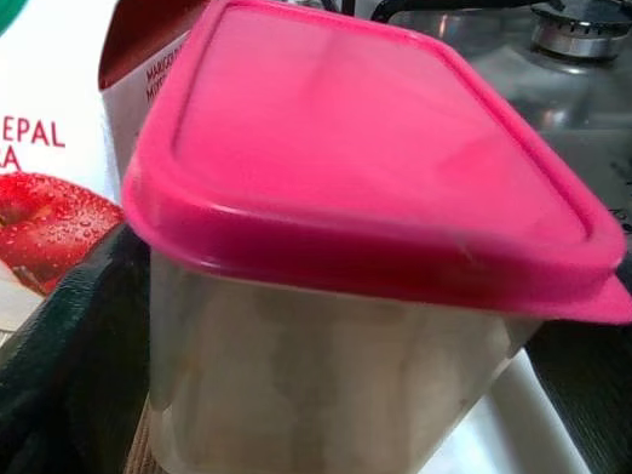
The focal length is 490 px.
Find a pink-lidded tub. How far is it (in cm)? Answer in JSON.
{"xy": [363, 229], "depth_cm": 5.3}
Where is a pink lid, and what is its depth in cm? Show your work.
Position in the image: (323, 150)
Edge pixels: (145, 123), (584, 185)
Span in pixels = √((584 − 145)² + (185 − 123)²) = 443 px
Physical span ≈ 6.0 cm
Distance from the camera = focal length × physical span ÷ span in pixels = 490 × 6.0 ÷ 443 = 6.6 cm
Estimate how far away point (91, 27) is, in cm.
8.6
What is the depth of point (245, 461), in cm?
8.8
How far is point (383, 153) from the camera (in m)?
0.07
